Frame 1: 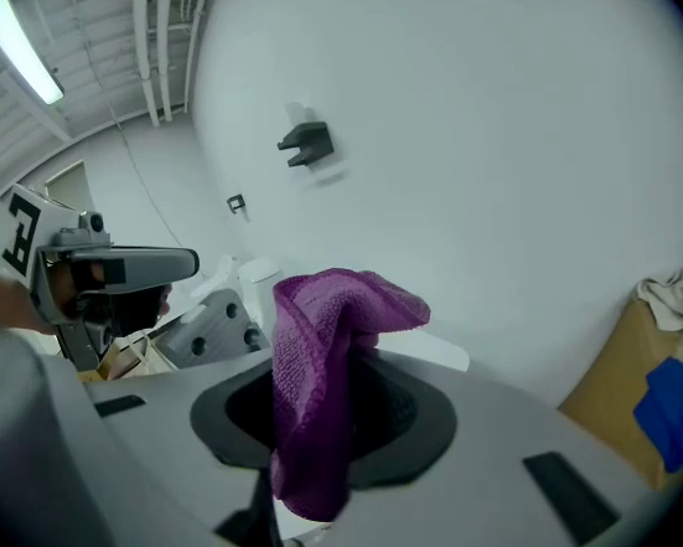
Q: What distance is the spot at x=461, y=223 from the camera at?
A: Roughly 37 centimetres.
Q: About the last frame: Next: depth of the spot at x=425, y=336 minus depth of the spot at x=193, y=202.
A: Roughly -139 centimetres.
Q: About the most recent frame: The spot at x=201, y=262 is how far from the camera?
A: Roughly 209 centimetres.
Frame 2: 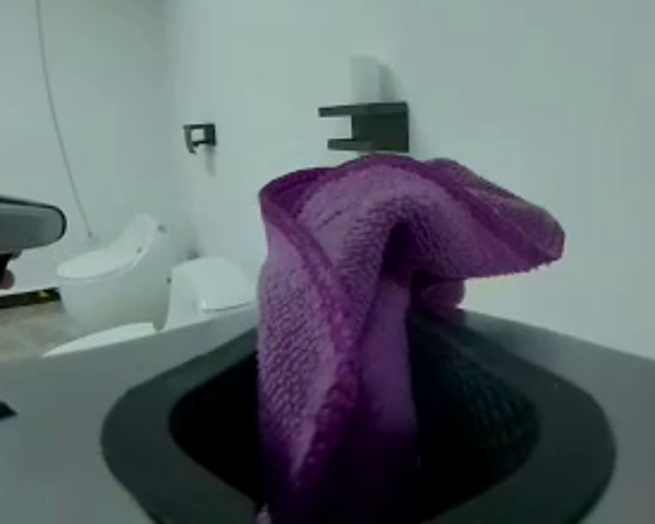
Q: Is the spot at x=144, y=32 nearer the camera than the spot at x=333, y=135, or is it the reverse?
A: The spot at x=333, y=135.
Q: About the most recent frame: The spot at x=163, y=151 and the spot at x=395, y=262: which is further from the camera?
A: The spot at x=163, y=151.
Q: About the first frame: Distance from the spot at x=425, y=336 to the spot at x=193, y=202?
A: Roughly 273 centimetres.
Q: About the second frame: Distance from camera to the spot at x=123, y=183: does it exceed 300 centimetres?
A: No.
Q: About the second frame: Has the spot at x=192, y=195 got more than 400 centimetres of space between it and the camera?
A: No.
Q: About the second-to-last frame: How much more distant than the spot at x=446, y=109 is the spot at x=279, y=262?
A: Roughly 109 centimetres.
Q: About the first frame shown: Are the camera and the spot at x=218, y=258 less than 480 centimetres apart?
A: Yes.
